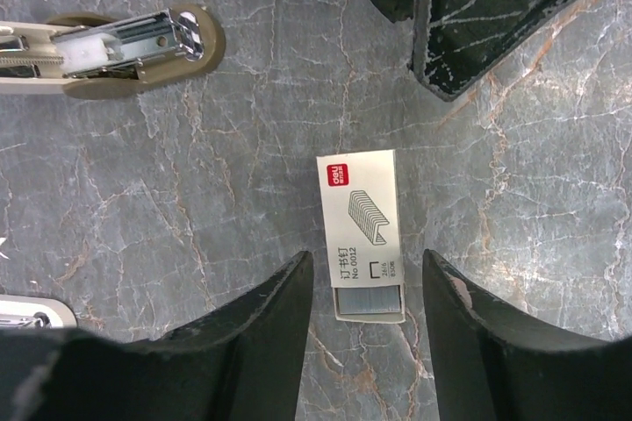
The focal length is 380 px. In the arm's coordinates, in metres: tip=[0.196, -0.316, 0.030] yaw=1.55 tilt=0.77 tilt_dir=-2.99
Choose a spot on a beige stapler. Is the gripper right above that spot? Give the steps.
Beige stapler: pixel (87, 56)
Spot straight below the gripper: (367, 257)
Gap right in the image ≈ -0.110 m
Gap up in the image ≈ 0.080 m
Image right, in the arm's axes = (cos(yaw), sin(yaw)) = (cos(1.55), sin(1.55)) = (0.021, 1.000)
Image up, in the arm's axes = (-sin(yaw), cos(yaw)) = (-1.000, 0.021)
Move = gap right * image right + gap up * image up = -0.110 * (0.021, 1.000) + 0.080 * (-1.000, 0.021) = (-0.082, -0.108) m
New position = tip + move = (0.196, -0.316) + (-0.082, -0.108) = (0.114, -0.424) m
Length of the move = sqrt((-0.082)^2 + (-0.108)^2) = 0.136 m
Lined up (within 0.02 m)? 0.136 >= 0.02, so no
